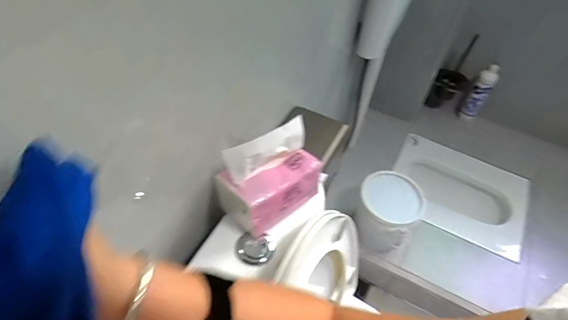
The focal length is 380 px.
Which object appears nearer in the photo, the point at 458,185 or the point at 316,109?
the point at 316,109

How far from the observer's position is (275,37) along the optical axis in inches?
50.84

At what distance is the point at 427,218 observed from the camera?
56.77 inches

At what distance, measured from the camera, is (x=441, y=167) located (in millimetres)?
1691

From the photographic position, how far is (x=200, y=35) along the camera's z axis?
145.3cm

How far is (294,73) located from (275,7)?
0.226 meters

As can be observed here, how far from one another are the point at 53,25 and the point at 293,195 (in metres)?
0.479

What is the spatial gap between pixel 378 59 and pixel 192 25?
0.706 meters

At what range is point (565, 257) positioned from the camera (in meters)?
1.577

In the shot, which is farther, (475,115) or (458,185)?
(475,115)

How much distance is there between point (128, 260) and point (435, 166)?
1.650 m

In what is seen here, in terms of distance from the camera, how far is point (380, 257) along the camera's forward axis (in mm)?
1322

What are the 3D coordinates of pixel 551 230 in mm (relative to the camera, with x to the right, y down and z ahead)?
(1084, 284, 1542)

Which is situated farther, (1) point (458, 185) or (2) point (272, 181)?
(1) point (458, 185)

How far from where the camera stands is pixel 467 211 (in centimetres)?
173.4

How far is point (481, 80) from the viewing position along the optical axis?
174.5cm

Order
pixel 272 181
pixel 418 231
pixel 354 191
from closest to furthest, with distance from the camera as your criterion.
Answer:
pixel 272 181 < pixel 418 231 < pixel 354 191

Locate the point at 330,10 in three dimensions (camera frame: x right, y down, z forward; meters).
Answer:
(0.129, -0.411, 1.050)

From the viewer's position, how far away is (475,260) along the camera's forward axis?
1.330 meters

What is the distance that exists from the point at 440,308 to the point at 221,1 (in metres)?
1.299

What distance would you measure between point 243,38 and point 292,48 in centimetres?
20.9

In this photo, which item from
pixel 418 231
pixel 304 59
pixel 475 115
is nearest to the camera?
pixel 304 59

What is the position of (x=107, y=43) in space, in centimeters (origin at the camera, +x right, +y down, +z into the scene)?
(-30.2, -19.9, 65.1)
